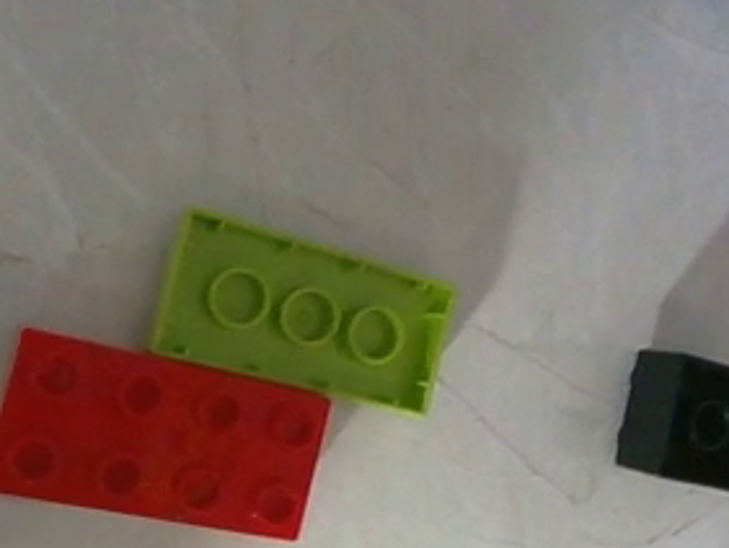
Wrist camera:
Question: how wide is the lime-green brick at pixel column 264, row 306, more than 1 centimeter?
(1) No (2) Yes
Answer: 2

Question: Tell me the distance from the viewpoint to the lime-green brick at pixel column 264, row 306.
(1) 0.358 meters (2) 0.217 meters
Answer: 2

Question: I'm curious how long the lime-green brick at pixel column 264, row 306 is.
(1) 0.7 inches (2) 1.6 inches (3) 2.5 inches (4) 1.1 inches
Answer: 3

